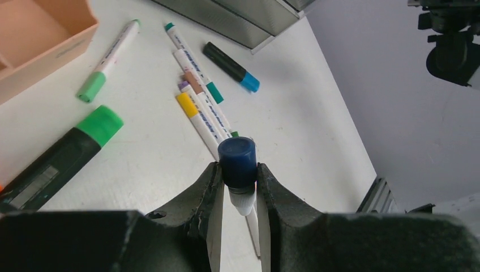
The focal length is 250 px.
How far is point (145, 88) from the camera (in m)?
0.271
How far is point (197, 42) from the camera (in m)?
0.361
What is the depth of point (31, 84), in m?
0.196
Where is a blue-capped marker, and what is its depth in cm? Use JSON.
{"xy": [221, 59], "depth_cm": 36.7}
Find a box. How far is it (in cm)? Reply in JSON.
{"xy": [47, 26], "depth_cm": 21.6}
